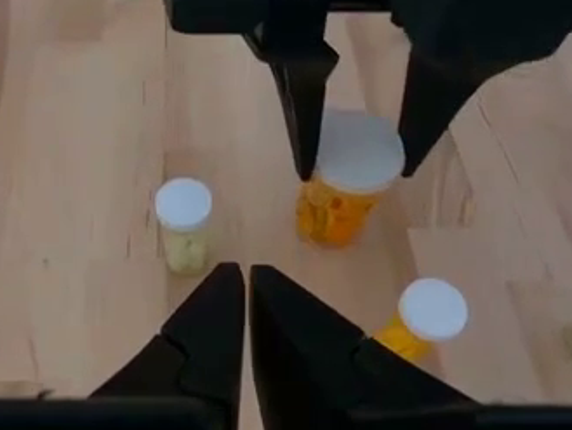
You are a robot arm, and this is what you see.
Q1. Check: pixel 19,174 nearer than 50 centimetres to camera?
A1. yes

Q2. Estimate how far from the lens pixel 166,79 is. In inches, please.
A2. I'd say 14.9 inches.

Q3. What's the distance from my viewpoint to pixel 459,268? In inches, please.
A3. Somewhere near 13.1 inches.

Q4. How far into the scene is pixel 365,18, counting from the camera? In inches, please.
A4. Somewhere near 16.9 inches.

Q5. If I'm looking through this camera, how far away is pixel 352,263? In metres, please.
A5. I'd say 0.324 metres.

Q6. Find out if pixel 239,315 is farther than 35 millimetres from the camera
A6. yes

